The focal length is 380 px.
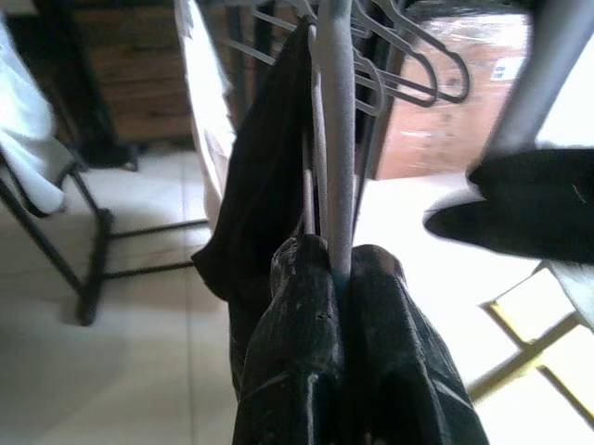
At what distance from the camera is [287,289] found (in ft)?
0.233

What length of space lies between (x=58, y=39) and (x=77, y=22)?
8.9 cm

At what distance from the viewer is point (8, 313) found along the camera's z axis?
2.991 ft

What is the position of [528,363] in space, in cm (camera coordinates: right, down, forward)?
(48.0, 29.0, 76.6)

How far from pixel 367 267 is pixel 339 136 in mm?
26

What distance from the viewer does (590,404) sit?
0.809m

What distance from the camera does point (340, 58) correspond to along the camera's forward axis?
6.6 centimetres

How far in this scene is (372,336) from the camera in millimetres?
62

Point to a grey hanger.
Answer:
(336, 140)

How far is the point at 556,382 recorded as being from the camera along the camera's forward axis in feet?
2.758

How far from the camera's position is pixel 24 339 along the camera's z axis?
0.867m

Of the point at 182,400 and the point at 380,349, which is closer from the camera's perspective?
the point at 380,349

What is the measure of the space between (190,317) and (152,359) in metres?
0.123

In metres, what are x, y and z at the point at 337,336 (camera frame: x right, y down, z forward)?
(0.007, 0.019, 0.063)

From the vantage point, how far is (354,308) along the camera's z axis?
6.9cm

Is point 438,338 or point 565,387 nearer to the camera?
point 438,338

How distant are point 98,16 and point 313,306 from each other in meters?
1.033

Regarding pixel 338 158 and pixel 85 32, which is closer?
pixel 338 158
